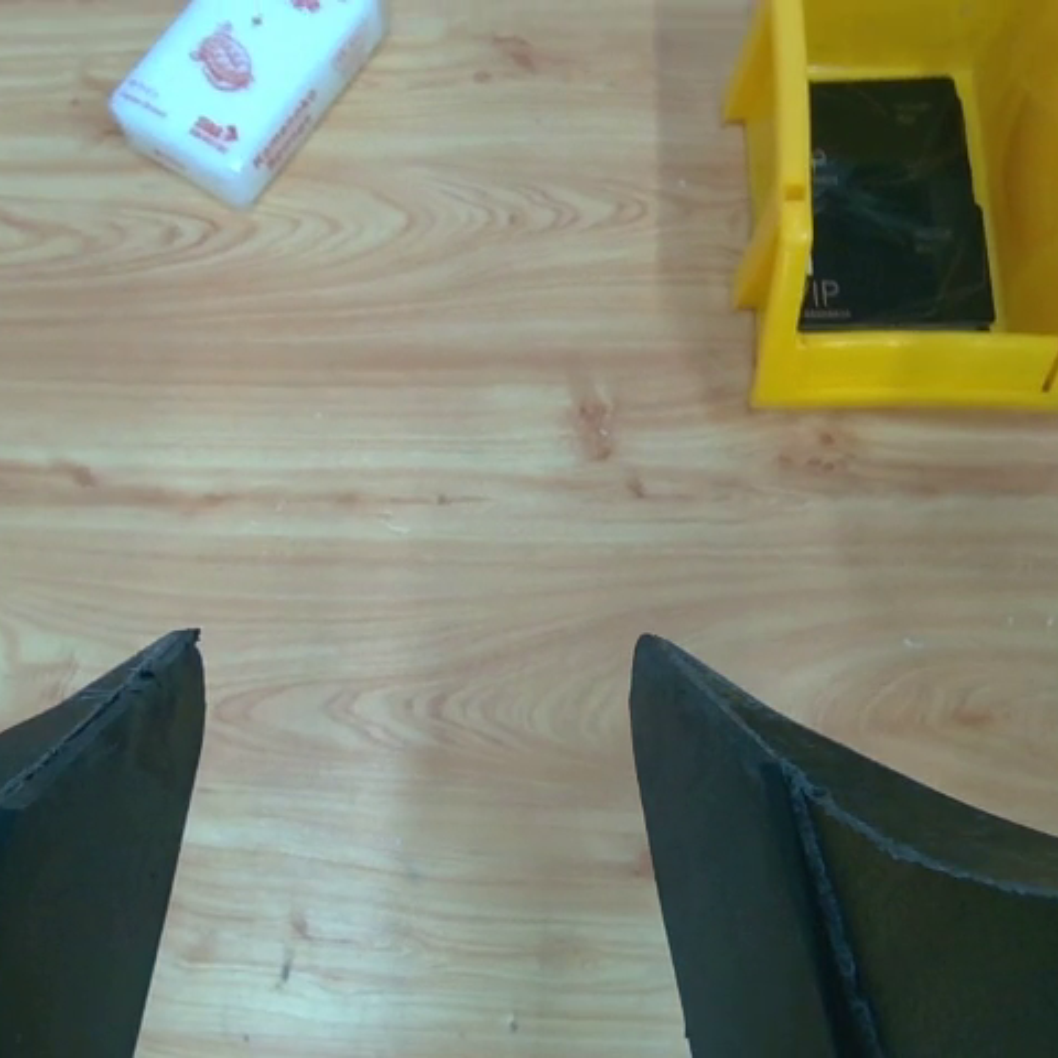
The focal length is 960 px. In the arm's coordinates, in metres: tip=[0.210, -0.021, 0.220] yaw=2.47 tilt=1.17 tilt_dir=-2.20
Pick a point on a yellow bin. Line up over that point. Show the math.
Yellow bin: pixel (1028, 54)
Where the gripper would land: (460, 740)
Gap right in the picture ~ 0.220 m
Gap up in the picture ~ 0.258 m
Picture right, in the arm's axes = (cos(yaw), sin(yaw)) = (cos(2.47), sin(2.47)) = (-0.783, 0.622)
Picture up, in the arm's axes = (-sin(yaw), cos(yaw)) = (-0.622, -0.783)
Move = gap right * picture right + gap up * picture up = 0.220 * (-0.783, 0.622) + 0.258 * (-0.622, -0.783) = (-0.333, -0.065) m
Target = tip + move = (0.210, -0.021) + (-0.333, -0.065) = (-0.123, -0.086) m
Distance to move = sqrt((-0.333)**2 + (-0.065)**2) = 0.339 m
Lined up to begin with (within 0.02 m)? 0.339 >= 0.02, so no
